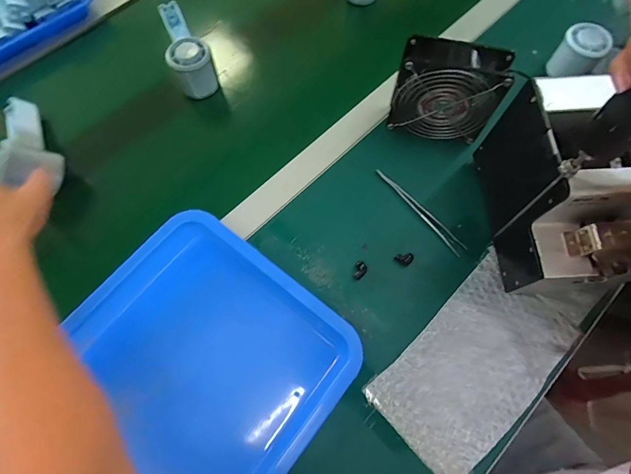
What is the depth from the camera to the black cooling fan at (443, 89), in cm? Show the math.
Opposite edges: (399, 66), (508, 89)
True size across the line of sight ≈ 13.4 cm
Apparent size = sqrt((508 - 399)^2 + (89 - 66)^2) = 111 px
Focal length ≈ 380 px
Depth = focal length * true size / apparent size = 380 * 13.4 / 111 = 45.9 cm
